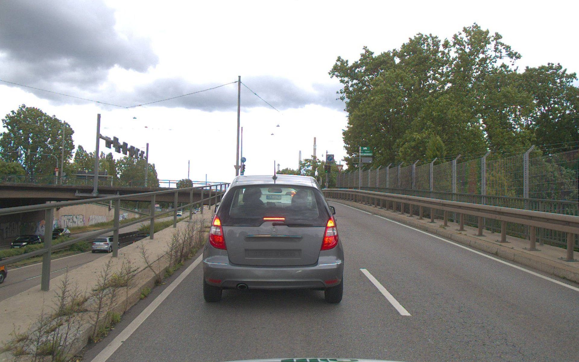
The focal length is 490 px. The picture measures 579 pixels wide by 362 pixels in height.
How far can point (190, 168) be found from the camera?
183ft

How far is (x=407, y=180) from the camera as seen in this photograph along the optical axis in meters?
23.4

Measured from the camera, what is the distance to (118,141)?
60.5 meters

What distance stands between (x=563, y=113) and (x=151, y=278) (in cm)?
5924

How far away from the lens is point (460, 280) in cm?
771

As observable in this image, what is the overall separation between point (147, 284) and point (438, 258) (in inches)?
233

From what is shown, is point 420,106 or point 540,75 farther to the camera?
point 540,75

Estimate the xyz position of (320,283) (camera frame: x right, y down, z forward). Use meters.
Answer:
(0.30, 1.15, 5.59)

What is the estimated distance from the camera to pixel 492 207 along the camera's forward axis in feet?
39.9

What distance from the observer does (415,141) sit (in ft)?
104

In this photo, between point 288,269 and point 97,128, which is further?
point 97,128

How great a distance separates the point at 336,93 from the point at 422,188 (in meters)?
24.0

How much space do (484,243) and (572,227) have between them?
2728 mm

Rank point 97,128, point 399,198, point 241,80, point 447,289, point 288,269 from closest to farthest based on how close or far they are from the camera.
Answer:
point 288,269
point 447,289
point 399,198
point 241,80
point 97,128

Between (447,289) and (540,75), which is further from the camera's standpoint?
(540,75)

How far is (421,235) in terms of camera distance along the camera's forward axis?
14.1 m

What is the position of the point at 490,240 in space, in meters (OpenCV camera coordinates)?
(4.71, 1.43, 11.66)

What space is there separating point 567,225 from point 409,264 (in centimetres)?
303

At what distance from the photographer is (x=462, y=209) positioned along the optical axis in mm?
14079

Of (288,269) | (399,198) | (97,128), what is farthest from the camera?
(97,128)

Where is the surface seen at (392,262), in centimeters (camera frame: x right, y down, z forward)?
(187, 154, 929)

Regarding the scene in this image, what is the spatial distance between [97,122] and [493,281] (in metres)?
53.8

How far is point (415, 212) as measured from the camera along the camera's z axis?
21.2m
